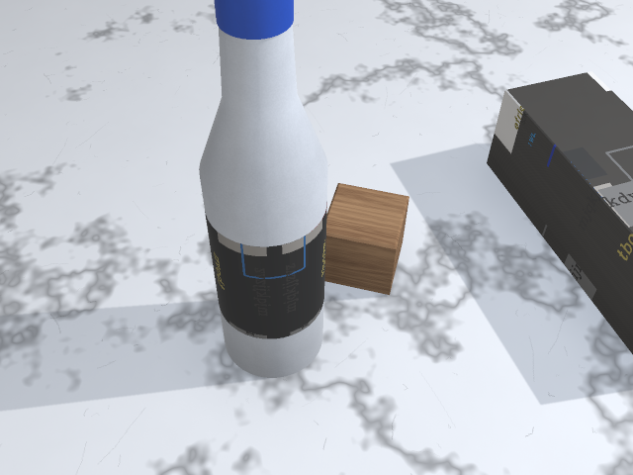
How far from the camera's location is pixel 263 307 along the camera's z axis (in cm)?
35.9

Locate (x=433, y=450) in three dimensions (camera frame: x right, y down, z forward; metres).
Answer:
(0.063, 0.115, 0.381)

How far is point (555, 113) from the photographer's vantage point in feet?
1.54

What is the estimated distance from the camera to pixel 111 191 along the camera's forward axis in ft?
1.68

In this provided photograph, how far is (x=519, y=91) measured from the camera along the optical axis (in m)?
0.48

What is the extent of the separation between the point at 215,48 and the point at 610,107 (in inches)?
13.54

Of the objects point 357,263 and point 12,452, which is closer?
point 12,452

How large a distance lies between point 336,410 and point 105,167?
0.26m

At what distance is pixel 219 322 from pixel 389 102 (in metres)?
0.26

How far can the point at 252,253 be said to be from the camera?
329mm

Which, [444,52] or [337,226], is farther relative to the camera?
[444,52]

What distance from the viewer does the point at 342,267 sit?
1.451ft

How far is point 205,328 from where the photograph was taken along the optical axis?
43.3 centimetres

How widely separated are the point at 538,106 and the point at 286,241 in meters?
0.24

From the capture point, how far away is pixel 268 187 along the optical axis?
303 millimetres

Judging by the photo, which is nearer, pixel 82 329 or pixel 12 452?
pixel 12 452

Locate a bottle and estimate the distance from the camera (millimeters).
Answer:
(265,195), 304 millimeters

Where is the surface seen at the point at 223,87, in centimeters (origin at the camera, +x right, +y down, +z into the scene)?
(-3.8, -6.1, 28.8)
